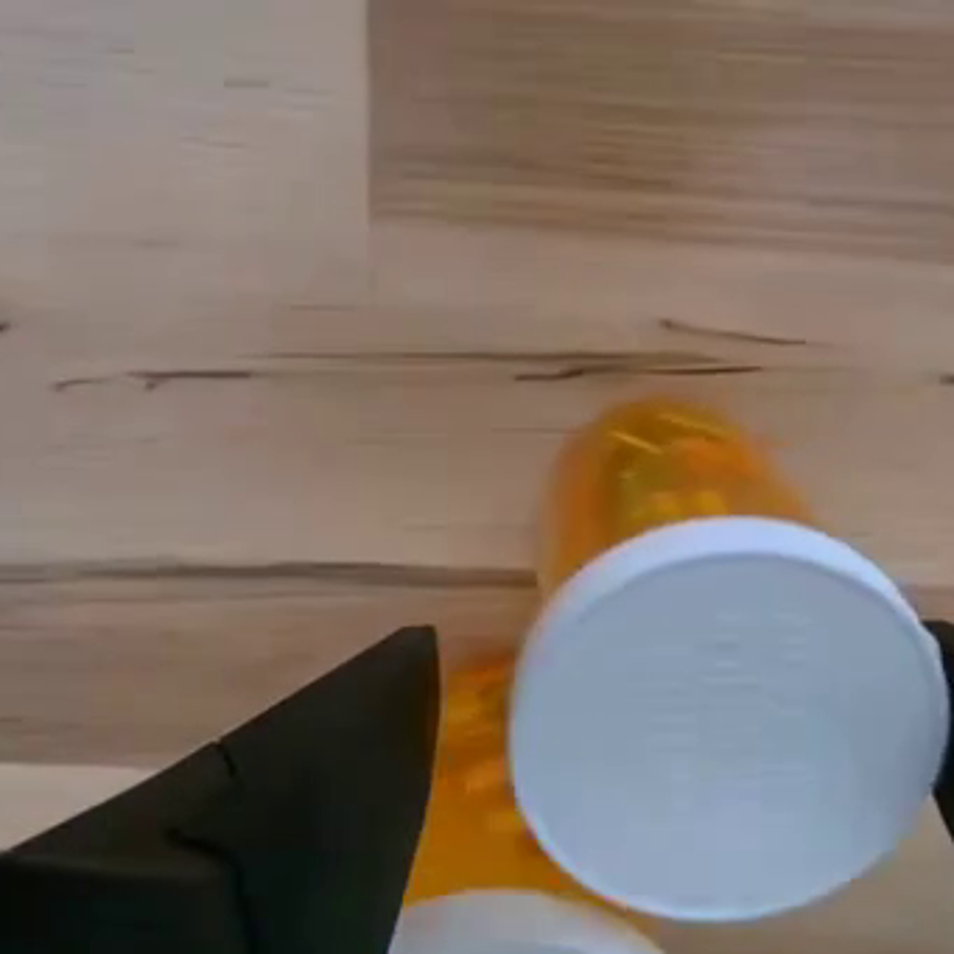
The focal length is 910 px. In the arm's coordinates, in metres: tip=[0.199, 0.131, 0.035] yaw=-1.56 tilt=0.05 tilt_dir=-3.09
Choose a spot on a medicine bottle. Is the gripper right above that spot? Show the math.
Medicine bottle: pixel (709, 672)
Going straight down, the gripper lands at: (687, 656)
Gap right in the picture ≈ 0.000 m
Gap up in the picture ≈ 0.011 m
Picture right, in the arm's axes = (cos(yaw), sin(yaw)) = (cos(-1.56), sin(-1.56)) = (0.011, -1.000)
Picture up, in the arm's axes = (-sin(yaw), cos(yaw)) = (1.000, 0.011)
Move = gap right × picture right + gap up × picture up = 0.000 × (0.011, -1.000) + 0.011 × (1.000, 0.011) = (0.011, 0.000) m
New position = tip + move = (0.199, 0.131) + (0.011, 0.000) = (0.210, 0.131) m
Distance to move = √(0.011² + 0.000²) = 0.011 m
Lined up (within 0.02 m)? 0.011 < 0.02, so yes
